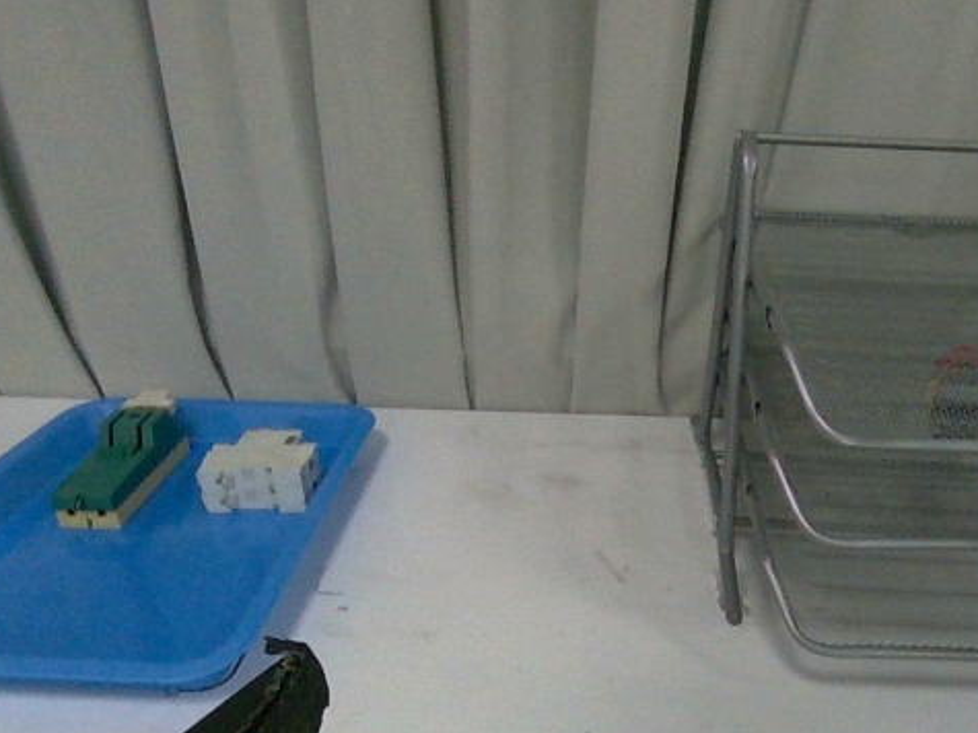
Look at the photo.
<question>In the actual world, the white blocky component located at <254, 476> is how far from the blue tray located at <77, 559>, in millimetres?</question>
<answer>The distance is about 125 mm.</answer>
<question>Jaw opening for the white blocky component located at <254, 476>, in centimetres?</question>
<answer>Maybe 8.4 cm.</answer>
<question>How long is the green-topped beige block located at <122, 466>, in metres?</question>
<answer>It comes to about 0.120 m.</answer>
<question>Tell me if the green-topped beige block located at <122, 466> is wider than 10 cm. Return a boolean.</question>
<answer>False</answer>
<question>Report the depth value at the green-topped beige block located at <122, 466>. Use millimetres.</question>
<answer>I'd estimate 597 mm.</answer>
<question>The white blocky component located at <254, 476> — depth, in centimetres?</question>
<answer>Its depth is about 58.6 cm.</answer>
